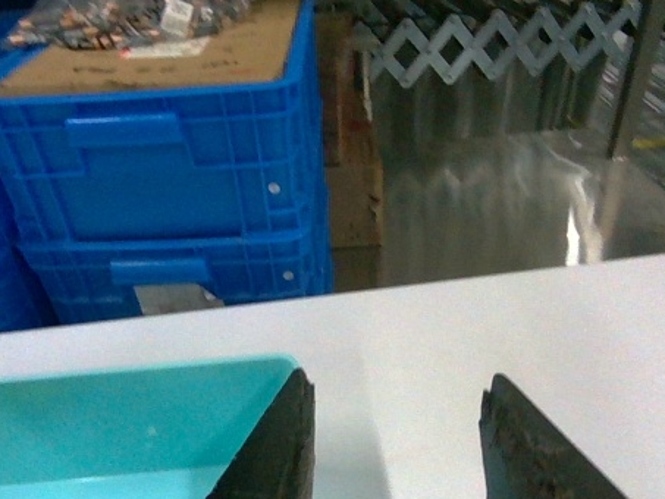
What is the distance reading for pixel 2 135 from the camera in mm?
551

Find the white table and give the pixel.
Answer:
[605, 339]

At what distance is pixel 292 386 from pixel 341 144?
3.157 feet

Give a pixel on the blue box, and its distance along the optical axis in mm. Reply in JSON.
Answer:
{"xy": [63, 461], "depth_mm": 415}

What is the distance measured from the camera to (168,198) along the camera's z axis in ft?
1.94

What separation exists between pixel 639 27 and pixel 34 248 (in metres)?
1.23

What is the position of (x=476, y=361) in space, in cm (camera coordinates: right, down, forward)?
(12.6, 9.9, 51.8)

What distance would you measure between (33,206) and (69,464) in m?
0.29

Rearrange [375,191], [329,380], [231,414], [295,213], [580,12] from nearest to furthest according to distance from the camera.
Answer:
[231,414] → [329,380] → [295,213] → [375,191] → [580,12]

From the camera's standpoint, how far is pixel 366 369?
20.27 inches

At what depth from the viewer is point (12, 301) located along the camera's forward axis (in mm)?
633

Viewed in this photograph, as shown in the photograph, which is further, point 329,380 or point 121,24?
point 121,24

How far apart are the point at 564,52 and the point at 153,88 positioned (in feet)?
4.08

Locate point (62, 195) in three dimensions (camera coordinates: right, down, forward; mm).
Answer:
(-274, -54, 590)

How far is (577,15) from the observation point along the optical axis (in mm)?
1449

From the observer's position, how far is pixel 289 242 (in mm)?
612

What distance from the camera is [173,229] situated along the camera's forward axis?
2.008ft

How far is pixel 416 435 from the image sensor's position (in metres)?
0.45

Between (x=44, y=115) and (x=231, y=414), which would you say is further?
(x=44, y=115)
